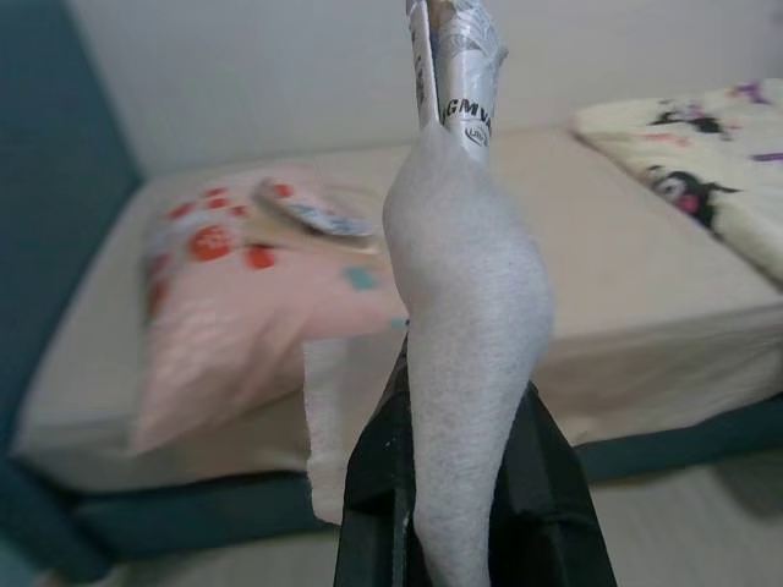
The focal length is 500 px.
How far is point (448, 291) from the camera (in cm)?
6.8
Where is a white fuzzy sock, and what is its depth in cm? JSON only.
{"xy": [469, 269], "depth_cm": 6.8}
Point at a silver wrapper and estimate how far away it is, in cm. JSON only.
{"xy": [471, 51], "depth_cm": 11.4}
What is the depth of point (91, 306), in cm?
92.1
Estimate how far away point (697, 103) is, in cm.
133.4
